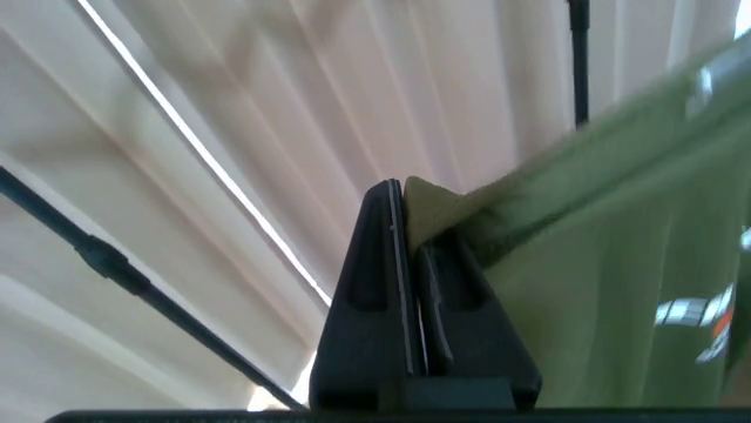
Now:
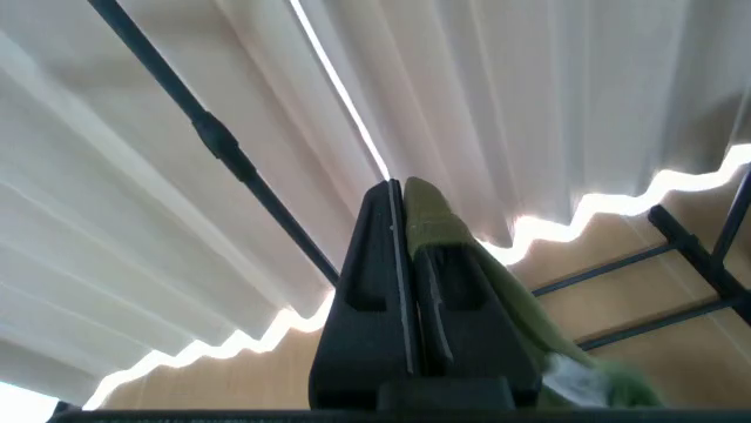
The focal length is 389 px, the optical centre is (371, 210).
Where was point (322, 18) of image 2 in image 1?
[204, 129]
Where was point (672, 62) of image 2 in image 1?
[512, 127]
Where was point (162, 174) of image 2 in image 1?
[50, 299]
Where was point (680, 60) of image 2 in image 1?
[516, 124]
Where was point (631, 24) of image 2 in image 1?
[472, 102]
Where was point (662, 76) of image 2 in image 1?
[508, 138]
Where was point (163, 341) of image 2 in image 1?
out of view
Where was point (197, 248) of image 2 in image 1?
[100, 371]
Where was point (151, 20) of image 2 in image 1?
[26, 150]
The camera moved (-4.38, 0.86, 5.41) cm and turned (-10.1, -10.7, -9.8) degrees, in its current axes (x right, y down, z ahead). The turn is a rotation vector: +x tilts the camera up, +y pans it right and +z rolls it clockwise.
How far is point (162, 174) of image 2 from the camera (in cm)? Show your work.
Match in image 1: (50, 299)
Lens distortion: small
Corrected for the turn = (50, 299) rotated by (10.1, 10.7, 9.8) degrees = (156, 180)
Disparity in x = 156 - 162 = -6 px, too small to triangulate
Estimated depth ≈ 75.5 cm
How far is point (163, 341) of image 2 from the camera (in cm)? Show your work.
Match in image 1: out of view, so can't triangulate
Estimated depth ≈ 122.5 cm
